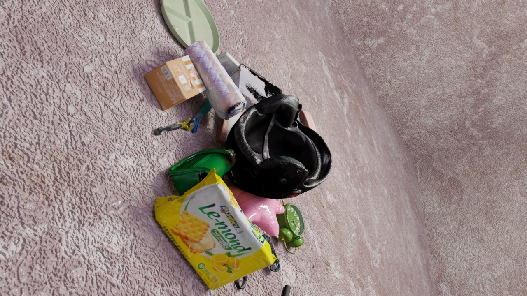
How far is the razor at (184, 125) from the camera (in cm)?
88.7
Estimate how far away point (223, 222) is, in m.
0.75
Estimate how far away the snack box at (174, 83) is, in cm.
89.1
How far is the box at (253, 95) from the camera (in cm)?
110.7
